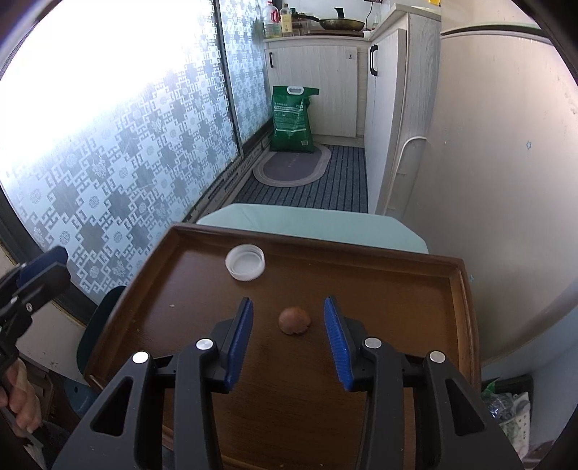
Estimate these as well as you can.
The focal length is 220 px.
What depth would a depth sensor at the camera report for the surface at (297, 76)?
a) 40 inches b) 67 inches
a

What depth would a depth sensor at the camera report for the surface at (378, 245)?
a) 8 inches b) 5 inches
a

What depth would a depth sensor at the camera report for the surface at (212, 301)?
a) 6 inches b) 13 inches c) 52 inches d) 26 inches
a

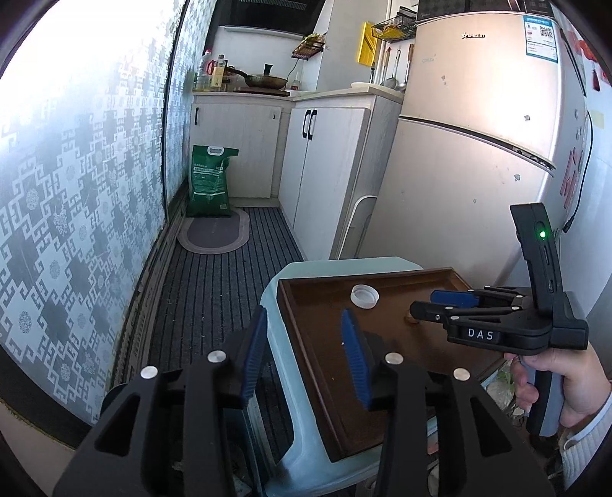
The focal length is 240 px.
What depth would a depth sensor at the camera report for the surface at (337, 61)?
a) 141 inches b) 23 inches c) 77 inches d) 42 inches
d

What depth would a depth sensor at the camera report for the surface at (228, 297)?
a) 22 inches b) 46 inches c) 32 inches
c

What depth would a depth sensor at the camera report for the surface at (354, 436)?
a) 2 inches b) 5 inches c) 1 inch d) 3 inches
b

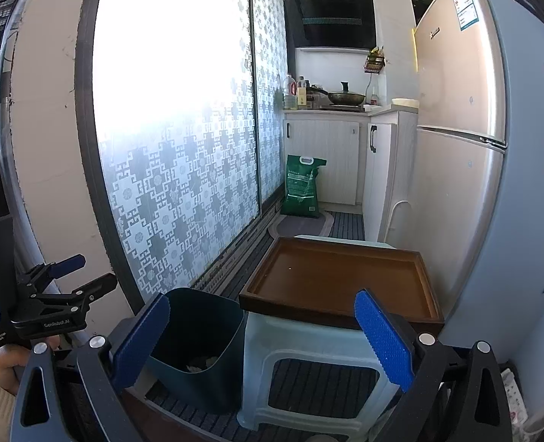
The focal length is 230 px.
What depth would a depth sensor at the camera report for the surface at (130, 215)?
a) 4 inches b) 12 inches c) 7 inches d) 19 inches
d

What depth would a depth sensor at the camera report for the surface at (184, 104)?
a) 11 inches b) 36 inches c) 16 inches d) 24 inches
d

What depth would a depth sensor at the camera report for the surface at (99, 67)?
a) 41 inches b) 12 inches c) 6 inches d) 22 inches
b

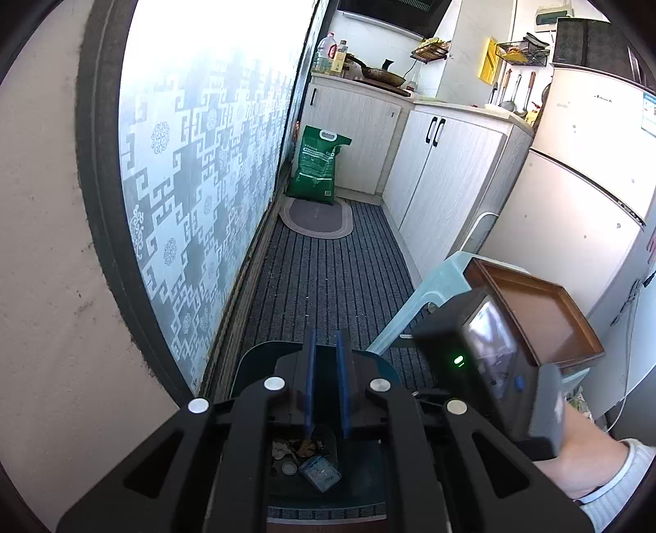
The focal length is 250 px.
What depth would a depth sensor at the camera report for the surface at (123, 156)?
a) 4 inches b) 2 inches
a

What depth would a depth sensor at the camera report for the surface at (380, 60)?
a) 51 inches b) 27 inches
a

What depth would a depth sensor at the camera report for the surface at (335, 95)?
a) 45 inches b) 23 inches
a

